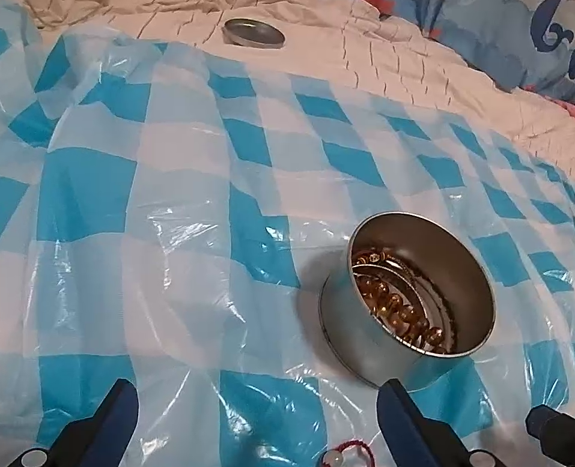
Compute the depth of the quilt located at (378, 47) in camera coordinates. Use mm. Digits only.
664
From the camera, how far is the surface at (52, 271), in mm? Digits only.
150
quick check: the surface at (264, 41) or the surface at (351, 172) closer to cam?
surface at (351, 172)
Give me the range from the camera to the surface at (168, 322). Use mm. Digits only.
155
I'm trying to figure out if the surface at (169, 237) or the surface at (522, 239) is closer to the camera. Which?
surface at (169, 237)
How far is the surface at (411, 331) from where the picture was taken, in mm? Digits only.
204
